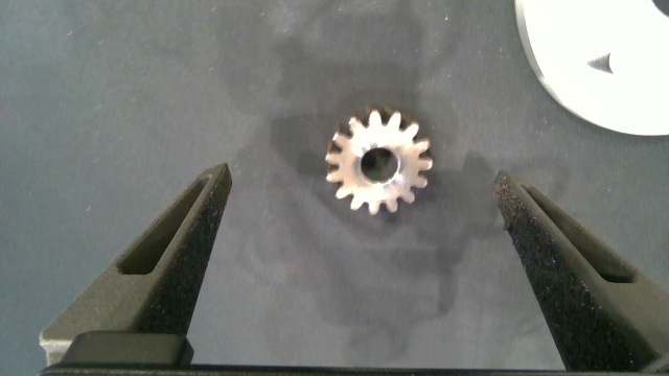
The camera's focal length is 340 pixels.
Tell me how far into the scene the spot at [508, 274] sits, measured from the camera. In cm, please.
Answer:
approximately 18.6 cm
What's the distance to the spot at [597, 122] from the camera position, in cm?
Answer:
approximately 14.8 cm
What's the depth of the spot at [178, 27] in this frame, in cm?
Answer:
approximately 14.0 cm
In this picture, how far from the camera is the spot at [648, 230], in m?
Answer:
approximately 0.175 m
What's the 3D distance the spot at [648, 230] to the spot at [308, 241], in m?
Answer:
approximately 0.177 m
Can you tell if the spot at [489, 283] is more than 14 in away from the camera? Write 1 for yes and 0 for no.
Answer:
0
